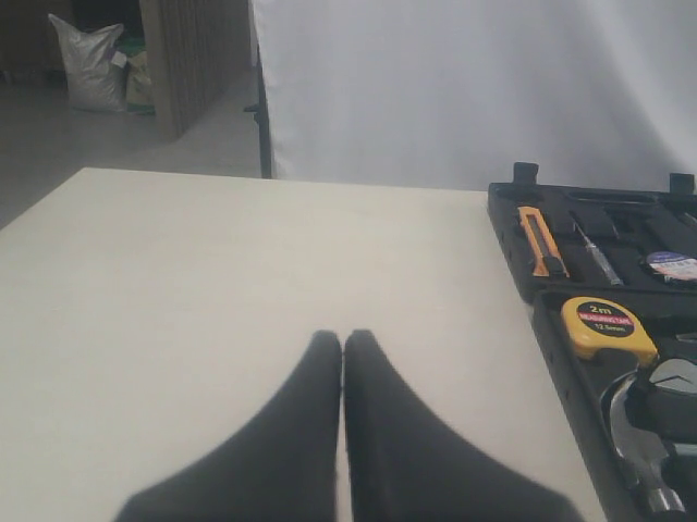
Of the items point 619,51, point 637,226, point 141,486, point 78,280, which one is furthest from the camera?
point 619,51

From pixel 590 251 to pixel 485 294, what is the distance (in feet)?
0.361

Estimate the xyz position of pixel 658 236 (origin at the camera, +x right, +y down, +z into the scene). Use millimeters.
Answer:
(307, -1, 533)

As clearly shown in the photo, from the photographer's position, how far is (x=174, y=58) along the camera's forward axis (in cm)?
196.5

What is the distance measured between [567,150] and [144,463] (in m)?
0.896

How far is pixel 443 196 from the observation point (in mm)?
675

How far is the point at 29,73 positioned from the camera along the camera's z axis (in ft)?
8.599

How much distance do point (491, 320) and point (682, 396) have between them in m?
0.142

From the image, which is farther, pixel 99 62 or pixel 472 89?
pixel 99 62

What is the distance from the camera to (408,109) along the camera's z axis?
0.963m

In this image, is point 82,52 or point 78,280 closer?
point 78,280

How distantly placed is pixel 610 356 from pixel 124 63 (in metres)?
2.424

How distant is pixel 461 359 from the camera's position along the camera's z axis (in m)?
0.405

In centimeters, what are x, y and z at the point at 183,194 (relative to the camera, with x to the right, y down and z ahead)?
(-18.9, -5.0, 62.2)

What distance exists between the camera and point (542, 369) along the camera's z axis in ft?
1.312

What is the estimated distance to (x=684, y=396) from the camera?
34.8cm

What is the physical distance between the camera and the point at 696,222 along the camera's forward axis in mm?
572

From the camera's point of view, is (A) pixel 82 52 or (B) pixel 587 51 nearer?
(B) pixel 587 51

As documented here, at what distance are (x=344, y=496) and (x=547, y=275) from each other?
1.323 feet

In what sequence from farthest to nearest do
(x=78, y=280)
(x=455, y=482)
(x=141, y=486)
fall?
(x=78, y=280)
(x=141, y=486)
(x=455, y=482)

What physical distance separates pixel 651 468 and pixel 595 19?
0.809 metres

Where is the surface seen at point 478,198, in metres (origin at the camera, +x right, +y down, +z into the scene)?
(0.166, -0.049, 0.676)

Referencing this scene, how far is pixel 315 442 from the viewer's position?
0.232 ft
